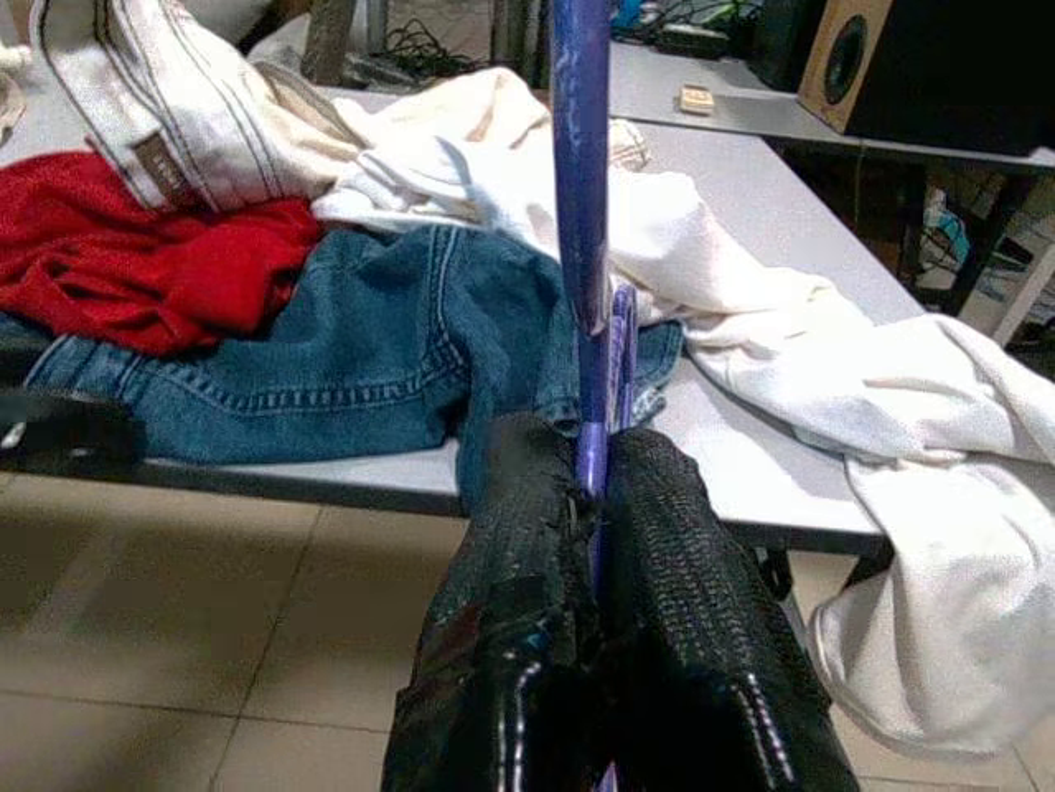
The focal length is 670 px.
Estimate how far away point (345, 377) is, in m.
0.307
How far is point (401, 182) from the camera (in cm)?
32.7
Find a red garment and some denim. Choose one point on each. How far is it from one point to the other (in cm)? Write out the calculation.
Red garment: at (104, 268), depth ≈ 30.5 cm
Denim: at (431, 330), depth ≈ 28.5 cm
Offset across the image ≈ 15.6 cm
Depth offset = 30.5 − 28.5 = 2.0 cm
Distance = √(offset across the image² + depth offset²) = √(15.6² + 2.0²) = 15.7 cm
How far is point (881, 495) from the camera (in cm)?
31.9
